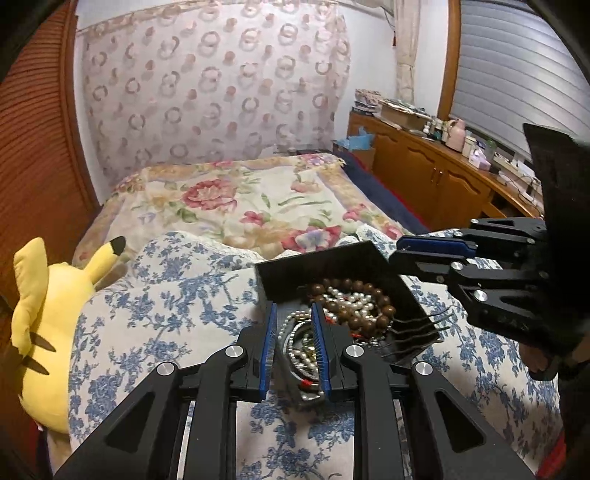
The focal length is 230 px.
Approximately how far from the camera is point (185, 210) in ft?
2.739

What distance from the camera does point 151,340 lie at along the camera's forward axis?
18.9 cm

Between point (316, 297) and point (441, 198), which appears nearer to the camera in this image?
point (316, 297)

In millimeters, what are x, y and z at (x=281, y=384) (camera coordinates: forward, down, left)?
(176, 117, 11)

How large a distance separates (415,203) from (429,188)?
0.179 meters

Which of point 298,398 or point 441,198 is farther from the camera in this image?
point 441,198

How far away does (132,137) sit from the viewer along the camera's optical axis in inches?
52.47

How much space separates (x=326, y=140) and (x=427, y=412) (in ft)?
7.335

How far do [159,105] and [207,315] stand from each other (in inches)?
74.05

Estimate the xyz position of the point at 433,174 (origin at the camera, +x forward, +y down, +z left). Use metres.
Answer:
(1.225, -0.504, -0.909)

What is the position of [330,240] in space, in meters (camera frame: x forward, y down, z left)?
(0.711, -0.036, -0.111)

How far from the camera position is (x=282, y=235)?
28.66 inches

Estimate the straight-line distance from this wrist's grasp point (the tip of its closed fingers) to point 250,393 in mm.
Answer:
68

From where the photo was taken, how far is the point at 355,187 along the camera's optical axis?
3.532 ft

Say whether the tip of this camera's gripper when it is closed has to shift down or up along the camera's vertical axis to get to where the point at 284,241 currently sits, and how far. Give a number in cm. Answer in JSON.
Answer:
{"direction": "up", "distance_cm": 6.5}

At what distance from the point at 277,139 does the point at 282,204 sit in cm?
124.9

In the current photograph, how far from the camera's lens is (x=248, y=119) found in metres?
1.649

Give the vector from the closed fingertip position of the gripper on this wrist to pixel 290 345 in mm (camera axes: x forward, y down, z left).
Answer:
(53, 46, 4)

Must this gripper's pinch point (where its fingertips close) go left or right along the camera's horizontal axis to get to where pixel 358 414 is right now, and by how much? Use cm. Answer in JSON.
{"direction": "right", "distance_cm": 1.9}

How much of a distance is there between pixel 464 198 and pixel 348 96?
1454mm

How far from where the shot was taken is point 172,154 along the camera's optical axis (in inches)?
62.59

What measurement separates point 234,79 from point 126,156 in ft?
3.618

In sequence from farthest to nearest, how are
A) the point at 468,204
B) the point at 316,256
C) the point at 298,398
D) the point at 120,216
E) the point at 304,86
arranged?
the point at 304,86 → the point at 468,204 → the point at 120,216 → the point at 316,256 → the point at 298,398

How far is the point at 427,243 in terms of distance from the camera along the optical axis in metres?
0.141

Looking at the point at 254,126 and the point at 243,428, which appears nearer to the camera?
the point at 243,428

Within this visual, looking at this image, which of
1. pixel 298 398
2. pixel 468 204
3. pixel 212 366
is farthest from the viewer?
pixel 468 204

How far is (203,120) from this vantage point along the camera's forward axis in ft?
4.958
